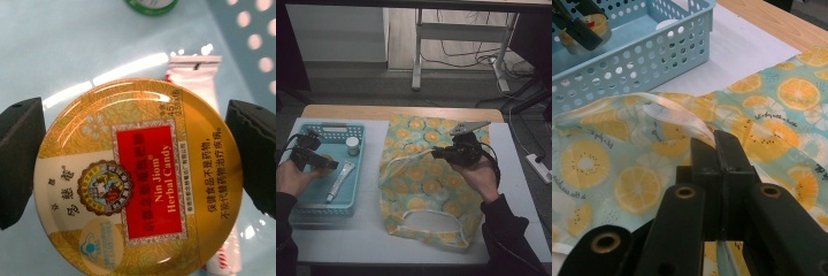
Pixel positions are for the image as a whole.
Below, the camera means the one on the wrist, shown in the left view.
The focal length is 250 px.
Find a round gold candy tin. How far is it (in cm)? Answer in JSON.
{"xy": [135, 177], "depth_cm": 7.2}
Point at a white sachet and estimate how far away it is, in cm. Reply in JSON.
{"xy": [193, 71], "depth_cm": 14.6}
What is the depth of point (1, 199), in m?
0.07
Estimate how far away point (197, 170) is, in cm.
7.4
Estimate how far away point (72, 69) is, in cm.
14.8
